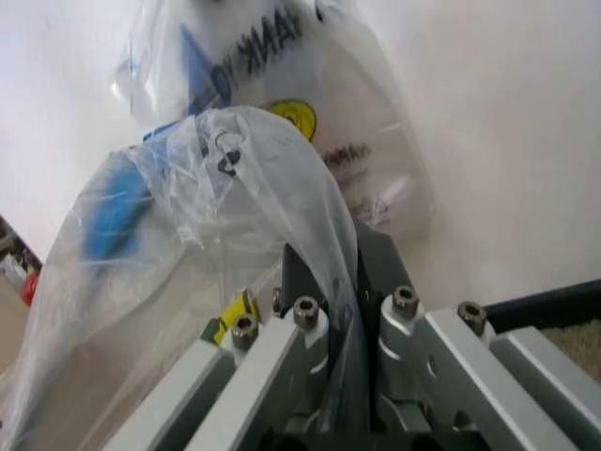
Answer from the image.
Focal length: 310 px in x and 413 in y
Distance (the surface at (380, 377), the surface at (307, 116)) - 13 inches.
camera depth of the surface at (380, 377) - 4 inches.
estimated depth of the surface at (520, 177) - 14 inches.
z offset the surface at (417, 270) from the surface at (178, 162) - 12 inches.
